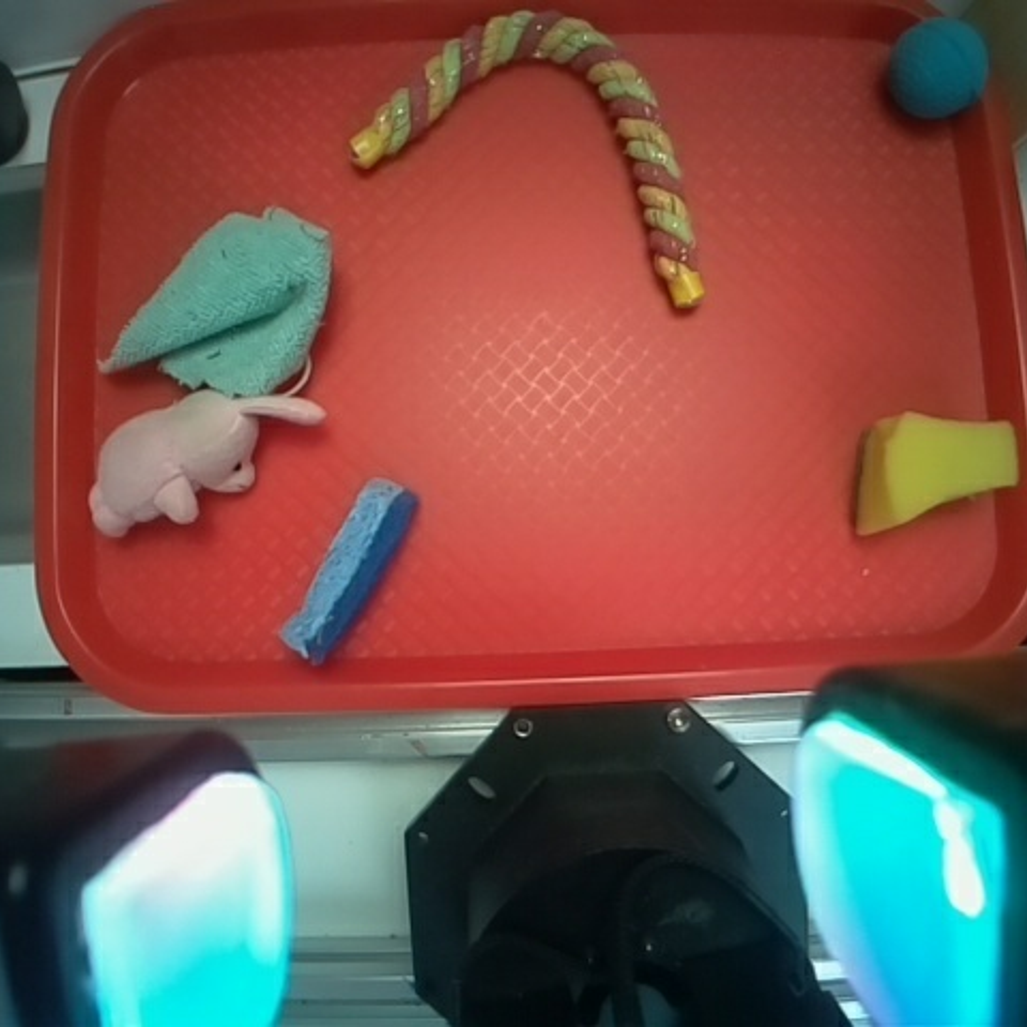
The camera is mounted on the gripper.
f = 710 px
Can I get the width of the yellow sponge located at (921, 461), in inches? 1.5 inches, roughly.
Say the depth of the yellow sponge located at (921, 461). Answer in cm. Its depth is about 28.2 centimetres.
